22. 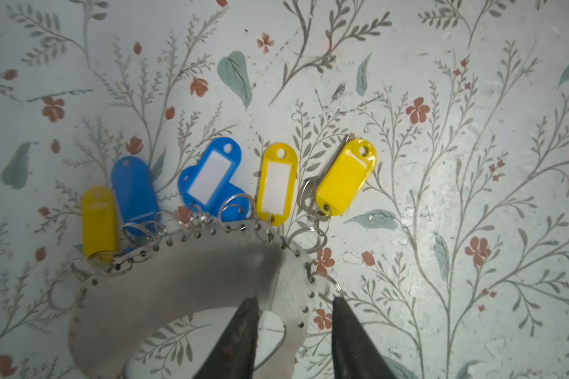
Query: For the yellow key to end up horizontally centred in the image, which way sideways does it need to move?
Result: right
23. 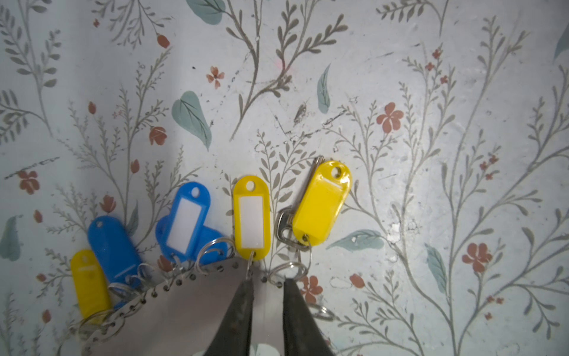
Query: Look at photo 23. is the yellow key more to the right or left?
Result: left
